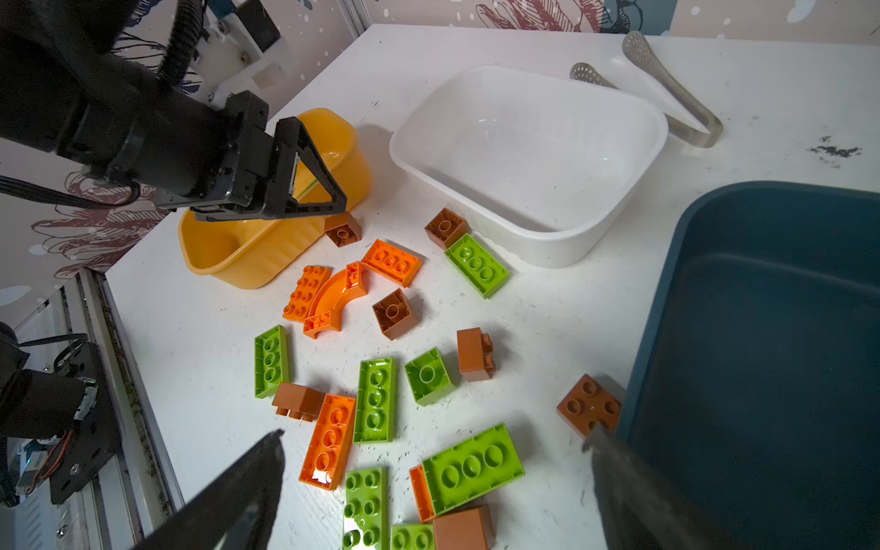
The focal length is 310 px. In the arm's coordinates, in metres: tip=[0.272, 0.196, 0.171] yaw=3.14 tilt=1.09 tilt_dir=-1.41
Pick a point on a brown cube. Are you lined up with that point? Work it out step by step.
Brown cube: pixel (475, 342)
Going straight down, the gripper lands at: (499, 470)
Error right in the picture ~ -0.007 m
Error up in the picture ~ 0.079 m
Picture right, in the arm's axes = (cos(yaw), sin(yaw)) = (cos(3.14), sin(3.14)) = (-1.000, 0.002)
Picture up, in the arm's axes = (-sin(yaw), cos(yaw)) = (-0.002, -1.000)
Move = error right * picture right + error up * picture up = -0.007 * (-1.000, 0.002) + 0.079 * (-0.002, -1.000) = (0.007, -0.079) m
New position = tip + move = (0.272, 0.196) + (0.007, -0.079) = (0.279, 0.117) m
Length of the move = sqrt(0.007**2 + (-0.079)**2) = 0.079 m
Lined up (within 0.02 m)? 0.079 >= 0.02, so no
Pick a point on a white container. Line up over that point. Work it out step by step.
White container: pixel (536, 150)
Going straight down, the gripper lands at: (499, 470)
Error right in the picture ~ 0.078 m
Error up in the picture ~ 0.293 m
Picture right, in the arm's axes = (cos(yaw), sin(yaw)) = (cos(3.14), sin(3.14)) = (-1.000, 0.002)
Picture up, in the arm's axes = (-sin(yaw), cos(yaw)) = (-0.002, -1.000)
Move = error right * picture right + error up * picture up = 0.078 * (-1.000, 0.002) + 0.293 * (-0.002, -1.000) = (-0.079, -0.293) m
New position = tip + move = (0.272, 0.196) + (-0.079, -0.293) = (0.193, -0.097) m
Length of the move = sqrt((-0.079)**2 + (-0.293)**2) = 0.303 m
Lined up before the move (within 0.02 m)? 0.303 >= 0.02, so no
